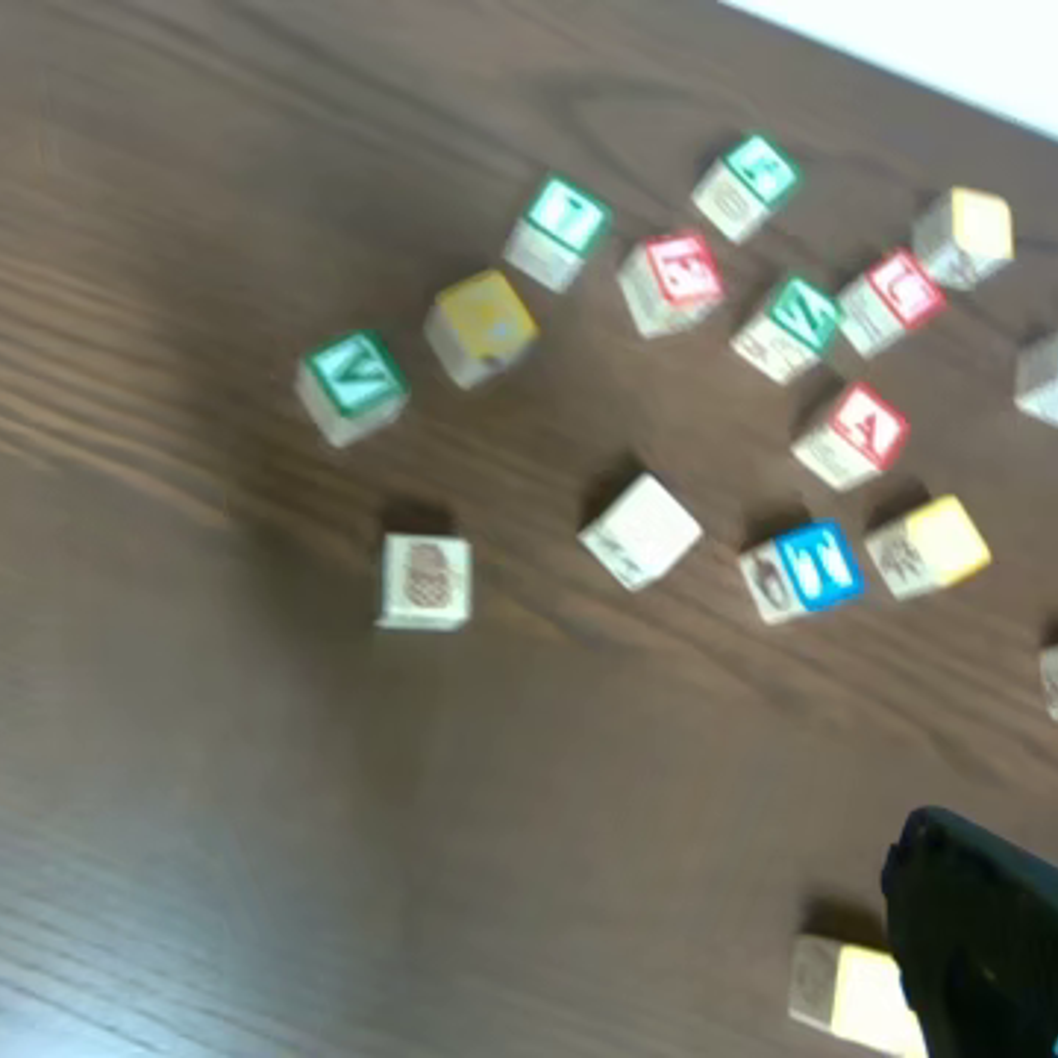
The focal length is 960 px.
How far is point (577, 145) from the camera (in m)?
0.452
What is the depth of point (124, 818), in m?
0.339
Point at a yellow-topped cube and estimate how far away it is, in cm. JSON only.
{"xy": [480, 327], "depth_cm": 38.3}
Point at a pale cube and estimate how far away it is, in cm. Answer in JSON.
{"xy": [642, 533], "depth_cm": 37.2}
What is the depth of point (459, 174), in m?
0.436
